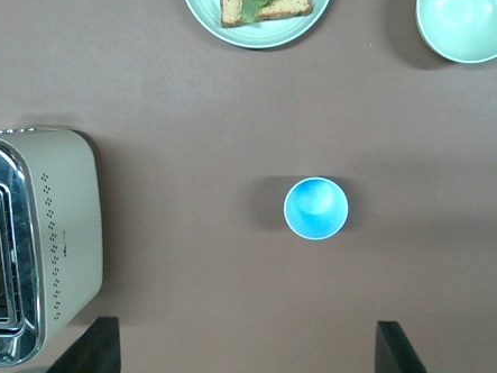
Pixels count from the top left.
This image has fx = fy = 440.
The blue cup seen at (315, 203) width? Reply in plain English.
Something like 8.1 centimeters.
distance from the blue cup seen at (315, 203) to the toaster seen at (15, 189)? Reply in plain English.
They're about 35.8 centimeters apart.
